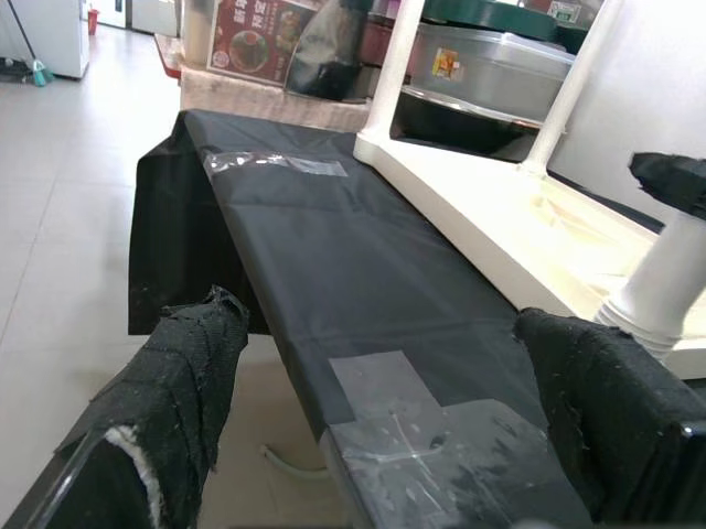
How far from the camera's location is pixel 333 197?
524mm

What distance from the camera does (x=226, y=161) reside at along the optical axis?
540 millimetres

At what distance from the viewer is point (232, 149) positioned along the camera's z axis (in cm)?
58.5

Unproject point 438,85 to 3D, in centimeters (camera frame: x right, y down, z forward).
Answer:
(19.0, -40.7, 102.0)

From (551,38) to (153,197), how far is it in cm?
87.1

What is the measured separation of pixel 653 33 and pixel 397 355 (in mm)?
950

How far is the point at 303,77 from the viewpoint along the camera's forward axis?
3.612ft

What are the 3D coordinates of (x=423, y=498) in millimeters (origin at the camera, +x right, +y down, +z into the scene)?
(32, 113, 212)

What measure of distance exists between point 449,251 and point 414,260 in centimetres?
5.8

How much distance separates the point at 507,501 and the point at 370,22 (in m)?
1.200

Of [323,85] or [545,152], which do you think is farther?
[323,85]

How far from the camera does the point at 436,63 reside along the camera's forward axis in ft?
3.363

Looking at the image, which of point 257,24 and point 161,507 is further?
point 257,24

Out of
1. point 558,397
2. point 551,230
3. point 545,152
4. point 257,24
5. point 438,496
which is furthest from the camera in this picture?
point 257,24

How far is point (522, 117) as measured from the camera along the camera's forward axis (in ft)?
3.170

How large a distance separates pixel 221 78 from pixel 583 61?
2.489 ft

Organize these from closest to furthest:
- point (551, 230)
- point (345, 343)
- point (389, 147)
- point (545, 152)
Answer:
point (345, 343) → point (551, 230) → point (389, 147) → point (545, 152)

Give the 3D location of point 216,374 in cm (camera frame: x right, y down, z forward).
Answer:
(-2.6, 2.1, 8.4)

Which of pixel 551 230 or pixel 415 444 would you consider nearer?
pixel 415 444

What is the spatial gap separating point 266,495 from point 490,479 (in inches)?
29.85

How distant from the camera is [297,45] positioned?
107.2 cm

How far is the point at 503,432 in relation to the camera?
26.3 cm

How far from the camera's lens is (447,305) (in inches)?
14.84
